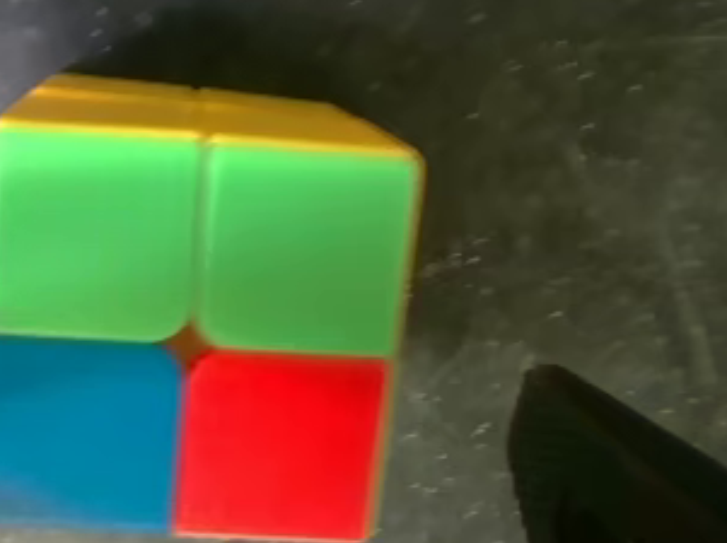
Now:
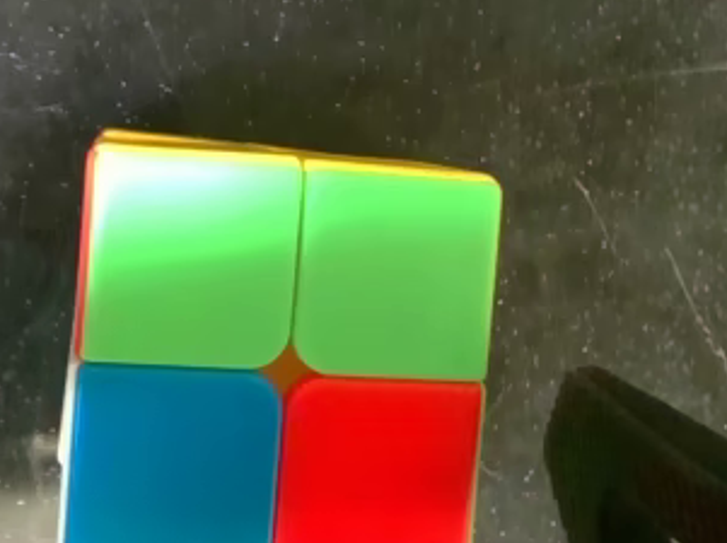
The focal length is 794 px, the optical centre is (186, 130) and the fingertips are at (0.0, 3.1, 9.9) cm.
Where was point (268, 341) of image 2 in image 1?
[169, 315]
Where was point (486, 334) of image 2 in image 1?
[397, 312]
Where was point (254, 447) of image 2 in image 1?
[155, 417]
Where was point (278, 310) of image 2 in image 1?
[179, 285]
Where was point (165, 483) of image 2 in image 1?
[60, 446]
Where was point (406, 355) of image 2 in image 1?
[321, 333]
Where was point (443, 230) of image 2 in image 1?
[356, 209]
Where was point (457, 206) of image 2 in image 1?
[373, 185]
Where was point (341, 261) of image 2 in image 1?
[247, 238]
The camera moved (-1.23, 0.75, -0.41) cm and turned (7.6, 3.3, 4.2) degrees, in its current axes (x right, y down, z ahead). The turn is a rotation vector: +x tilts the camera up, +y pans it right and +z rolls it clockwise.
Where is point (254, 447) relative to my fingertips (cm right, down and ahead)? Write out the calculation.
Match in image 1: (155, 417)
Lens distortion: small
With the camera's turn undone = (155, 417) rotated by (-7.6, -3.3, -4.2) degrees = (132, 547)
Shift in x = 132 - 254 = -122 px
Pixels from centre = 132 - 186 = -54 px
Depth = (focal length · move right - pixels from centre · move ahead) / shift = (794 · (-1.23) - (-54) · (-0.41)) / (-122) = (-976.62 - 22.14) / (-122) = -998.76 / (-122) = 8.2 cm
Right of the camera = (x - centre x) · depth / focal length = (254 - 186) · 8.2 / 794 = 0.7 cm
Down from the camera = (y - centre y) · depth / focal length = (447 - 130) · 8.2 / 794 = 3.3 cm
From the fingertips = (right, down, depth) - fingertips = (0.7, 3.3, 8.2) - (0.0, 3.1, 9.9) = (0.7, 0.2, -1.7) cm
Between the fingers? yes
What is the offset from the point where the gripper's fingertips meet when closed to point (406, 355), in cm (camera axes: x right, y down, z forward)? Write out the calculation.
Match in image 1: (321, 333)
Lens distortion: small
With the camera's turn undone = (321, 333) rotated by (-7.6, -3.3, -4.2) degrees = (298, 438)
Shift in x = 298 - 406 = -108 px
Pixels from centre = 298 - 186 = 112 px
Depth = (focal length · move right - pixels from centre · move ahead) / shift = (794 · (-1.23) - 112 · (-0.41)) / (-108) = (-976.62 - (-45.92)) / (-108) = -930.7 / (-108) = 8.6 cm
Right of the camera = (x - centre x) · depth / focal length = (406 - 186) · 8.6 / 794 = 2.4 cm
Down from the camera = (y - centre y) · depth / focal length = (355 - 130) · 8.6 / 794 = 2.4 cm
From the fingertips = (right, down, depth) - fingertips = (2.4, 2.4, 8.6) - (0.0, 3.1, 9.9) = (2.4, -0.7, -1.3) cm
Between the fingers? maybe
